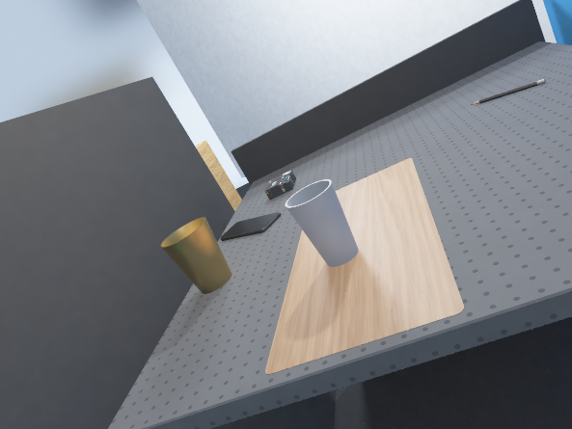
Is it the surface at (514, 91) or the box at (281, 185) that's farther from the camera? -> The box at (281, 185).
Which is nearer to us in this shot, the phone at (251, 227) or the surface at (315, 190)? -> The surface at (315, 190).
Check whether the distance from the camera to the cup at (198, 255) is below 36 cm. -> No.
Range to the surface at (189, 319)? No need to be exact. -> About 74 cm.
